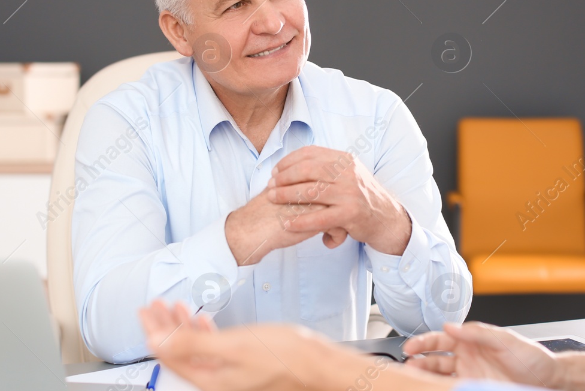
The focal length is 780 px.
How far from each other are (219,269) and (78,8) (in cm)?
302

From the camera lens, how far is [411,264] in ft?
4.77

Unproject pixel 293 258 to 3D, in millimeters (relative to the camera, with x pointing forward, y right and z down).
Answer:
(1646, 3, 132)

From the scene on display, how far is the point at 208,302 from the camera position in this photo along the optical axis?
1393 mm

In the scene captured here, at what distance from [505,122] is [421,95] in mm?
485

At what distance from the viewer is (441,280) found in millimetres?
1484

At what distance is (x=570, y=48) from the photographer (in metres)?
4.08

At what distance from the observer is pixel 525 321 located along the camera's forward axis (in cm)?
408

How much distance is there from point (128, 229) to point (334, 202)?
15.6 inches

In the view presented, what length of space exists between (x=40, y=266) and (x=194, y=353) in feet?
10.4

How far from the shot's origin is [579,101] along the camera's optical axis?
13.5 ft

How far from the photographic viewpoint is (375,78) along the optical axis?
4080mm

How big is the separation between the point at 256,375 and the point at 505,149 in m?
3.38

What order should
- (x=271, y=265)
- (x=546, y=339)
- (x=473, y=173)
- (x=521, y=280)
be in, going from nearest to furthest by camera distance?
(x=546, y=339) < (x=271, y=265) < (x=521, y=280) < (x=473, y=173)

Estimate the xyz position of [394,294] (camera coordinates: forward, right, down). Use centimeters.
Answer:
(149, 20, 19)

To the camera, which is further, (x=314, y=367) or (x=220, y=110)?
(x=220, y=110)

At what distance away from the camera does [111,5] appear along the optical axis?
158 inches

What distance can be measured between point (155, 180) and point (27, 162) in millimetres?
2242

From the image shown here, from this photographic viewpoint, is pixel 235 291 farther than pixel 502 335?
Yes

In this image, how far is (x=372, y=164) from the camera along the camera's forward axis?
1.74 m

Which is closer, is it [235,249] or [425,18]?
[235,249]

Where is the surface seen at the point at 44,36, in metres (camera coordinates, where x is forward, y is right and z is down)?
(4.03, -1.26, -0.81)

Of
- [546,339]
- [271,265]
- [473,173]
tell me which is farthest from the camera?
[473,173]
